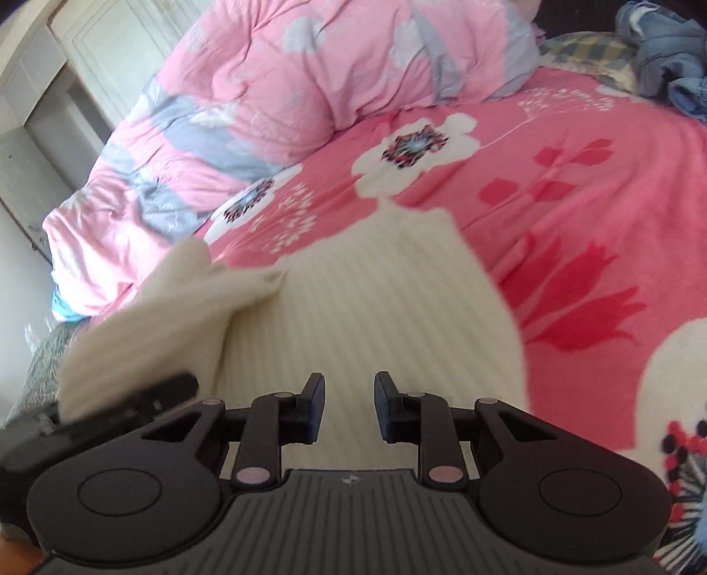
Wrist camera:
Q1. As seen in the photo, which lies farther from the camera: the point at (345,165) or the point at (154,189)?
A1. the point at (154,189)

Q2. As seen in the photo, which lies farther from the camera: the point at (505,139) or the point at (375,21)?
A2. the point at (375,21)

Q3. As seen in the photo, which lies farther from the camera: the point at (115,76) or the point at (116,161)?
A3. the point at (115,76)

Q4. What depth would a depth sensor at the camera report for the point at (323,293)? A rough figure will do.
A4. 22 cm

